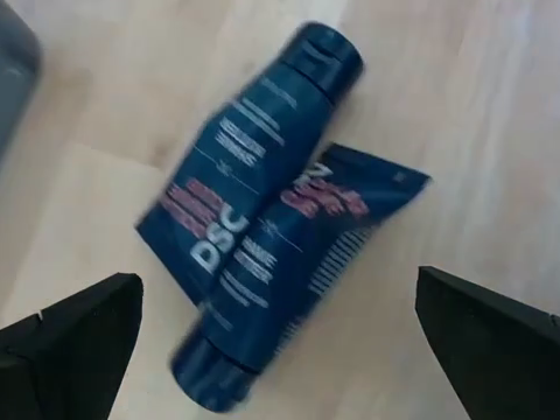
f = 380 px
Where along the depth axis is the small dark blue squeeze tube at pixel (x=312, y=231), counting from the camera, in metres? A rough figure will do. I'd estimate 0.11 m.
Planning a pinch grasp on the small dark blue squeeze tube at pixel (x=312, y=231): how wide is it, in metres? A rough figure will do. I'd say 0.03 m.
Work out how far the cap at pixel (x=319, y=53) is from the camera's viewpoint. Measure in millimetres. Its depth is about 122 mm.
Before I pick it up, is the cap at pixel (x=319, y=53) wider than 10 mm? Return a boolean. True
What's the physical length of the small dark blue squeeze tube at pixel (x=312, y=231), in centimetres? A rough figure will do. Probably 10 cm.
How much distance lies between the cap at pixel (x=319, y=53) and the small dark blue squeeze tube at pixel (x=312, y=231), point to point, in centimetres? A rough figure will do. Close to 6 cm.
